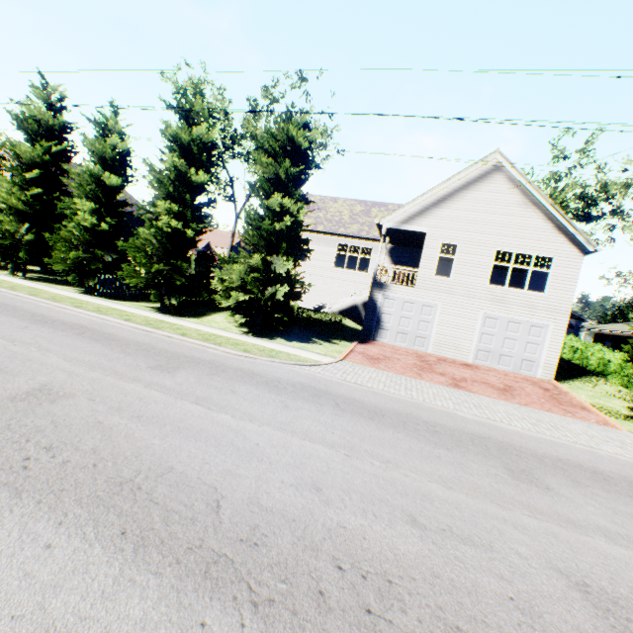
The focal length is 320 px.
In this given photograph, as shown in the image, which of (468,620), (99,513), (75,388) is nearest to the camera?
(468,620)

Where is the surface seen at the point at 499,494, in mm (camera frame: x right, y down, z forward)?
(2889, 2796, 4984)

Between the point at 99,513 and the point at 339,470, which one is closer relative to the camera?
the point at 99,513

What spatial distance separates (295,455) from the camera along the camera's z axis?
194 inches

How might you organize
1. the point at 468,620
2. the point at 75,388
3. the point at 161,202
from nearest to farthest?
1. the point at 468,620
2. the point at 75,388
3. the point at 161,202

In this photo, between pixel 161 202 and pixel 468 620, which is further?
pixel 161 202

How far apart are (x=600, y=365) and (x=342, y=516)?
78.8ft

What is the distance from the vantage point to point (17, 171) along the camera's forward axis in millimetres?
18672

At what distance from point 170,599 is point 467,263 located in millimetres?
18454

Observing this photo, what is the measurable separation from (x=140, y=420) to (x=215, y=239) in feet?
229

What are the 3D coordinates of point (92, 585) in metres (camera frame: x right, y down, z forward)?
(-1.73, 2.07, 2.44)

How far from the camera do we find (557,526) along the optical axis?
441 centimetres

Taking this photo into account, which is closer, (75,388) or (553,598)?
(553,598)

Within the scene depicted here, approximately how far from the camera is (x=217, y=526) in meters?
3.24

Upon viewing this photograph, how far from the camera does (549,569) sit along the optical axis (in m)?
3.56

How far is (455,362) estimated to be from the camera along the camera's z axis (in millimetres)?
16859

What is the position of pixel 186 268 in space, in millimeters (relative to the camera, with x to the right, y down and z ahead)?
(-6475, -2388, 15758)

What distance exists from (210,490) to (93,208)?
19.5 m

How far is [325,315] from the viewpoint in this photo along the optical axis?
70.7 feet

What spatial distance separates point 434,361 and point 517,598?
13.8m

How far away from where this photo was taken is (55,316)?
11078 millimetres

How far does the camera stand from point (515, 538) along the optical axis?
3977 millimetres

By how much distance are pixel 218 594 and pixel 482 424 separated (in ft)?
25.5
